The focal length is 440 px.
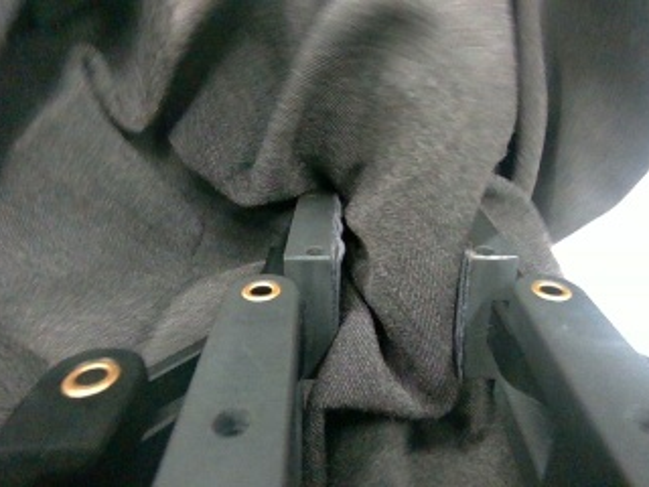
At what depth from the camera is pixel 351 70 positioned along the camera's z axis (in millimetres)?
89

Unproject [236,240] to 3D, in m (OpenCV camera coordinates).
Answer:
(-0.024, -0.001, 0.122)

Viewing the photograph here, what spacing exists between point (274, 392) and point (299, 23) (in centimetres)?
7.5

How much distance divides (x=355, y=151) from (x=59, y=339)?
0.084 m

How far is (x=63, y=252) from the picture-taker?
4.54 inches

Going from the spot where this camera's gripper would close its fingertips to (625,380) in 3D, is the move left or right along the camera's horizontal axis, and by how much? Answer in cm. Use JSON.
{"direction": "right", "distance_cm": 2.0}

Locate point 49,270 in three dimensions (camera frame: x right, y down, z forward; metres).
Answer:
(-0.069, 0.007, 0.114)

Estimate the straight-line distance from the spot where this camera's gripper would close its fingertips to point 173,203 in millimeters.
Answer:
62

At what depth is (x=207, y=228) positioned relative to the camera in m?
0.123

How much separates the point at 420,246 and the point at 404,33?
1.67 inches

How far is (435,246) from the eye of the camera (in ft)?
0.270

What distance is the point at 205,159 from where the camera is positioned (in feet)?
0.358

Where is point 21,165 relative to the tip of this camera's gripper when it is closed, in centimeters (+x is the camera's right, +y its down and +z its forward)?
(-9.3, -2.6, 0.1)

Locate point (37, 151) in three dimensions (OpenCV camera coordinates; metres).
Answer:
(-0.071, -0.023, 0.113)

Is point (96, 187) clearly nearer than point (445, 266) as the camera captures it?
No

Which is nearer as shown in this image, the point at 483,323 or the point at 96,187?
the point at 483,323

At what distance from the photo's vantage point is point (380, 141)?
0.088m

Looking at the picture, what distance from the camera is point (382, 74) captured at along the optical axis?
8.7 cm

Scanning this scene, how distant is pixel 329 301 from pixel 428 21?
58 mm

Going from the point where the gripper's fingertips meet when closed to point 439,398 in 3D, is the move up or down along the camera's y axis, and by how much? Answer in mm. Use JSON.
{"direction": "down", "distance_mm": 24}

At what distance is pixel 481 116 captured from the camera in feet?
0.279

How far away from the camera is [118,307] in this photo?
0.372 feet

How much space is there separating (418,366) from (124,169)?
89mm
